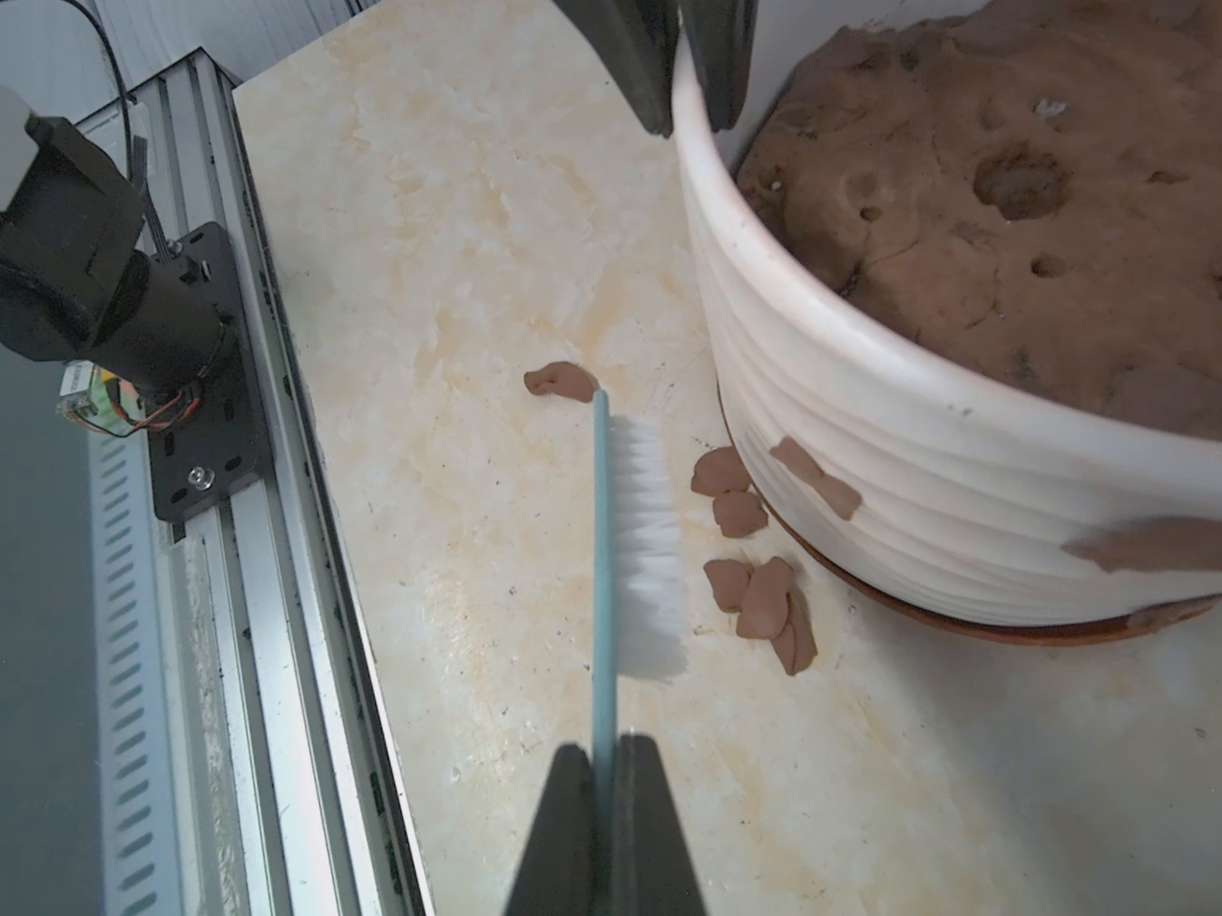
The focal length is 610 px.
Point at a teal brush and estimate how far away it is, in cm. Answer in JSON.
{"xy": [640, 578], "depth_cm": 11.0}
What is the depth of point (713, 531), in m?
0.27
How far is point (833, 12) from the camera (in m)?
0.19
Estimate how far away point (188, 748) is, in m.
0.29
